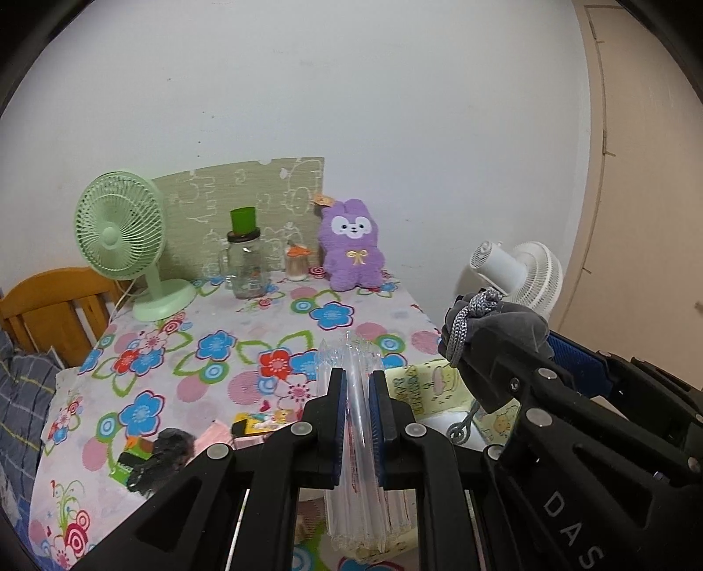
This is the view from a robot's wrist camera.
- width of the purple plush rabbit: 11.8cm.
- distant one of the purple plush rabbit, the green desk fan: The purple plush rabbit.
